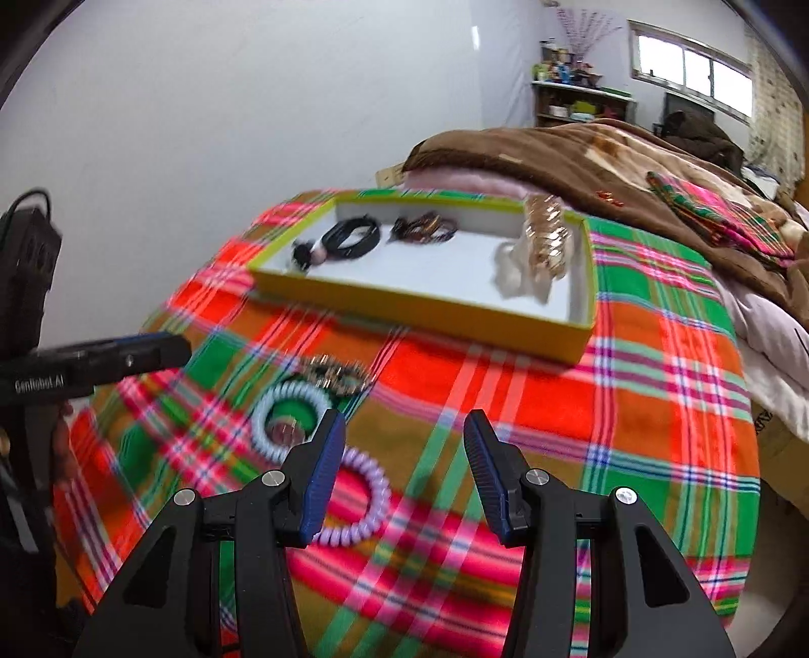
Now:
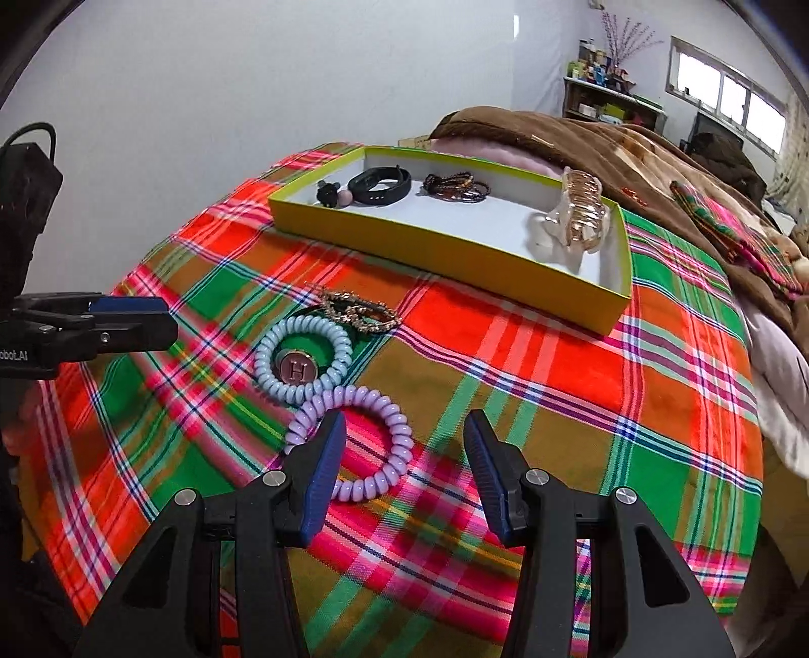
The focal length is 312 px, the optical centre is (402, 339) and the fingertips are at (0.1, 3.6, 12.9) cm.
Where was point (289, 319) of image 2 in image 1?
[276, 386]
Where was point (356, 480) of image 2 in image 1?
[344, 527]
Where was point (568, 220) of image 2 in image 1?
[530, 253]
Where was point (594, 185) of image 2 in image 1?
[556, 208]
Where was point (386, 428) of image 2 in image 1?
[365, 482]
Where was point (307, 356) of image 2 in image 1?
[294, 422]
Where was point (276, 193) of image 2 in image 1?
[256, 258]
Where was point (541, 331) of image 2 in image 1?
[509, 371]
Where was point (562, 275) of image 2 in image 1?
[521, 316]
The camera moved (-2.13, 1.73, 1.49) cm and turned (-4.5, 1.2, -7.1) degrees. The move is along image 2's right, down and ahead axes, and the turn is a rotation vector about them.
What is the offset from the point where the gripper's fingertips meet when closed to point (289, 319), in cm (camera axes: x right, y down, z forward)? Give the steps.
In image 1: (276, 386)
Lens distortion: too large to triangulate
Depth by eye ≈ 16.9 cm
Right of the camera ≈ -6.4 cm
Down from the camera ≈ -1.2 cm
From the fingertips = (right, down, depth) - fingertips = (-6.4, -1.2, 16.9) - (0.1, 3.6, 12.9) = (-6.5, -4.8, 4.0) cm
Would the fingertips close on that exact spot? no
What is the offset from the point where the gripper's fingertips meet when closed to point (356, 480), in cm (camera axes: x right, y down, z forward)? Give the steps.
In image 1: (344, 527)
Lens distortion: too large to triangulate
Depth by eye ≈ 11.4 cm
Right of the camera ≈ -1.8 cm
Down from the camera ≈ 5.6 cm
From the fingertips = (right, down, depth) - fingertips = (-1.8, 5.6, 11.4) - (0.1, 3.6, 12.9) = (-1.9, 2.0, -1.5) cm
Would the fingertips close on that exact spot? maybe
